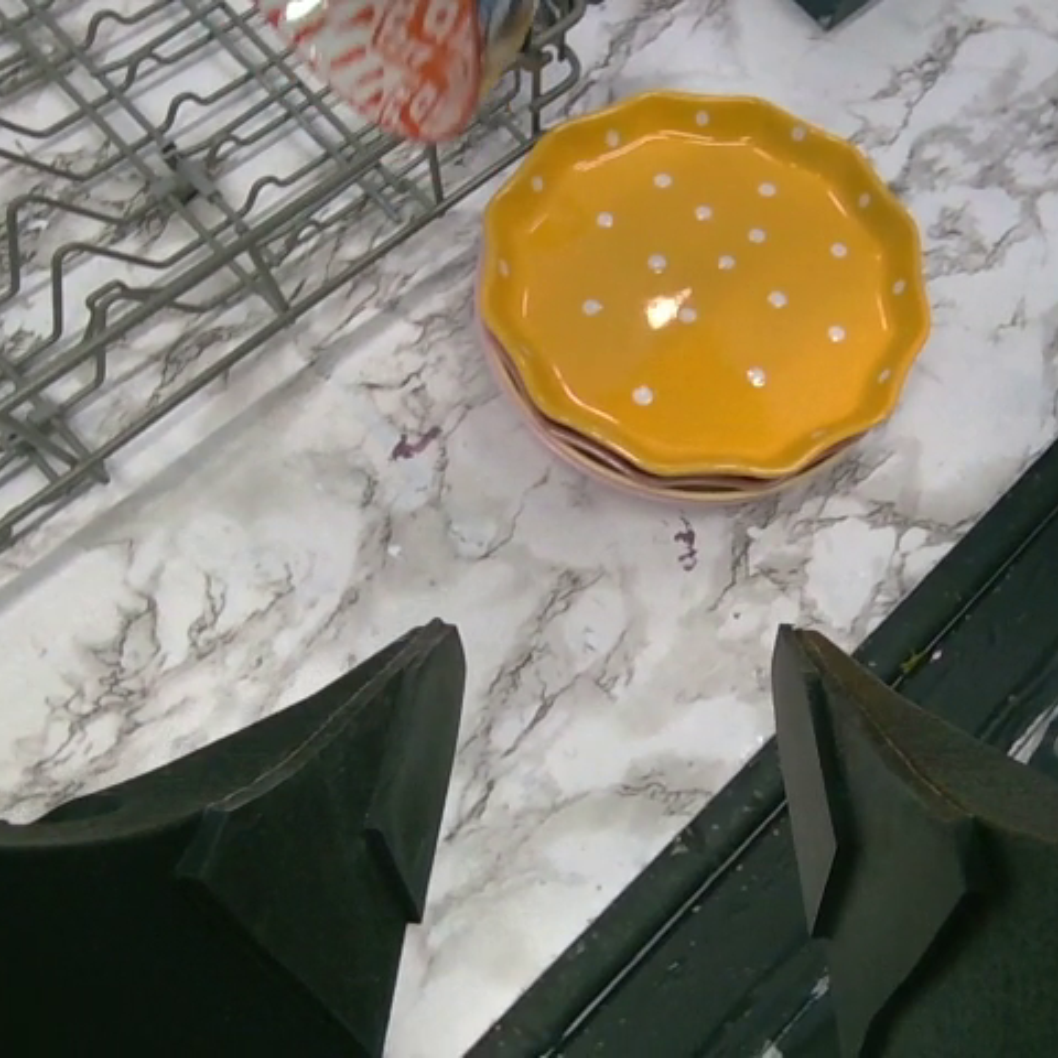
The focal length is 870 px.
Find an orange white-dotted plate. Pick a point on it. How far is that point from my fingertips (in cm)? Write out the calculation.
Where the fingertips would meet: at (616, 649), depth ~ 14.9 cm
Orange white-dotted plate: at (704, 298), depth ~ 38.3 cm
Ahead = object depth - fingertip depth = 38.3 - 14.9 = 23.4 cm
Right of the fingertips ~ 2.8 cm
Down from the fingertips ~ -12.6 cm
Total distance = sqrt(ahead**2 + right**2 + down**2) = sqrt(23.4**2 + 2.8**2 + (-12.6)**2) = 26.7 cm
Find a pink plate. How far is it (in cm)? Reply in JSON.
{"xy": [400, 60], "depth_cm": 22.0}
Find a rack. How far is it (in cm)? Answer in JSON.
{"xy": [159, 192], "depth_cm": 39.5}
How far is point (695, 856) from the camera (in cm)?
37.5
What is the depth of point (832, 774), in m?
0.113
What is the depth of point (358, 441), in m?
0.391
